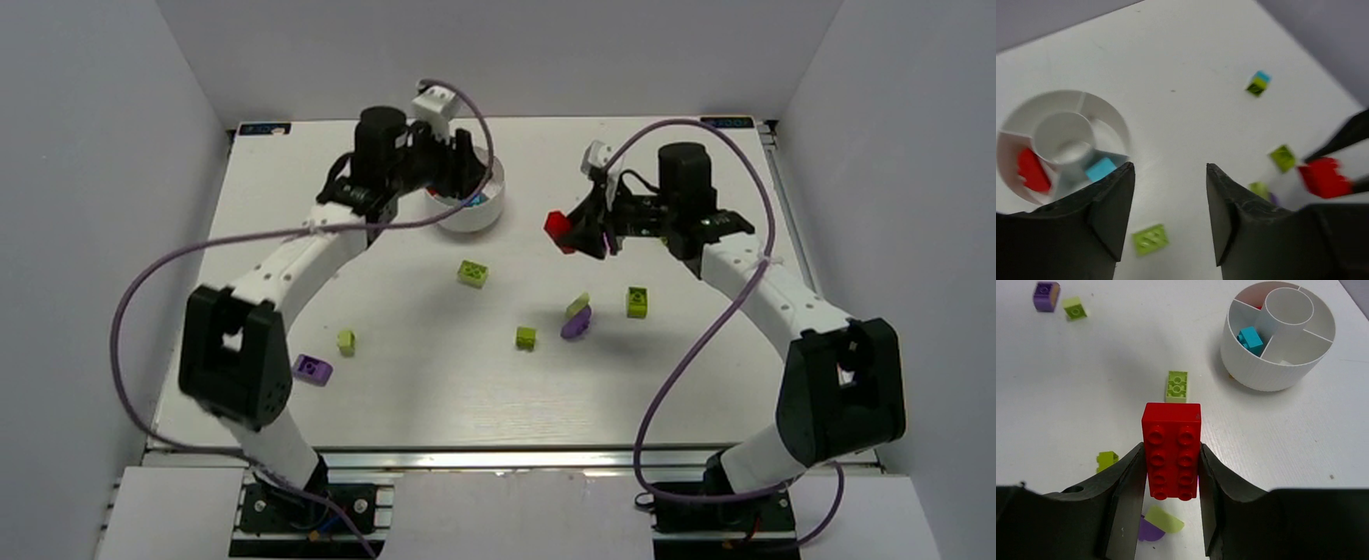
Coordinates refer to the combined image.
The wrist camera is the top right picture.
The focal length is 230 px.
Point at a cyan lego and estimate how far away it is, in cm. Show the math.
Pixel: (1101, 170)
Endpoints: (1089, 177), (1112, 161)
Size in the image = √((1112 - 1089)² + (177 - 161)²) = 28 px
Real size ≈ 3.2 cm
Distance = focal length × real size / size in the image = 230 × 3.2 / 28 = 26.3 cm
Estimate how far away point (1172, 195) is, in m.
0.372
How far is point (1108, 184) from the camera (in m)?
0.103
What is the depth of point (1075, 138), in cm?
32.3
